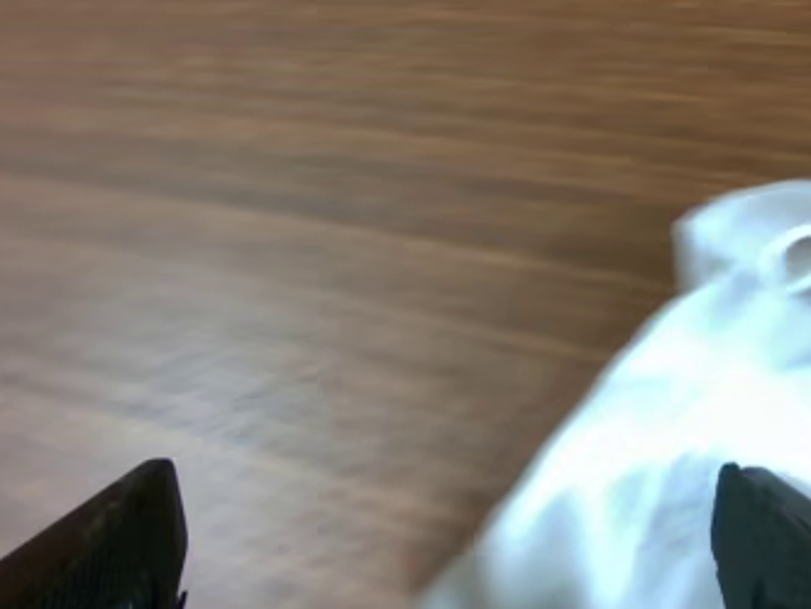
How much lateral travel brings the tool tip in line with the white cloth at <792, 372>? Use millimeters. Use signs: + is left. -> -45
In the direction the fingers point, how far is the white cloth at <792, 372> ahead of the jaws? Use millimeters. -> 19
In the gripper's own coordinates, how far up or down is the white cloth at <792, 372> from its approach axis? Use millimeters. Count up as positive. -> +5
